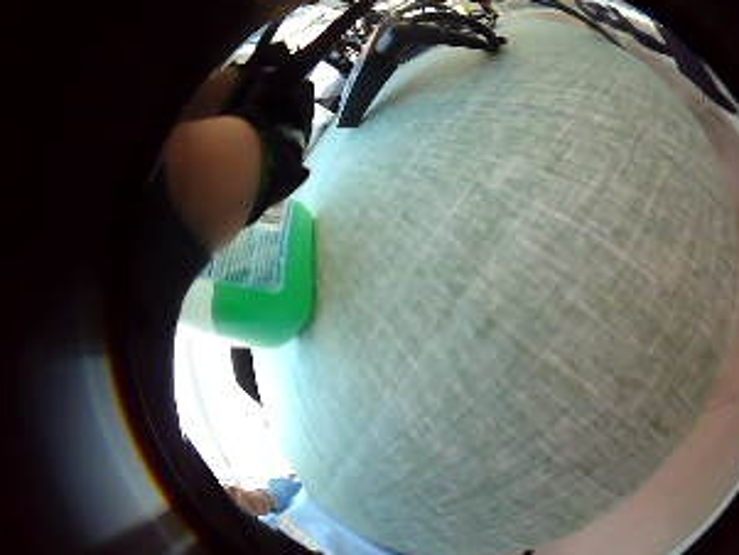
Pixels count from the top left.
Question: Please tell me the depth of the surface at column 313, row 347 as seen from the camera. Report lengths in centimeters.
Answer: 9.7 centimeters

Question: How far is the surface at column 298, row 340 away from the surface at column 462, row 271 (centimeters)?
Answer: 11.0 centimeters

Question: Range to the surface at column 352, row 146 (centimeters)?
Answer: 11.8 centimeters

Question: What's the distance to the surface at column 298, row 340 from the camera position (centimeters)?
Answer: 11.8 centimeters

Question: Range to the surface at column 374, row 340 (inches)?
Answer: 2.3 inches

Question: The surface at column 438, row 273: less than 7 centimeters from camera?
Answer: yes

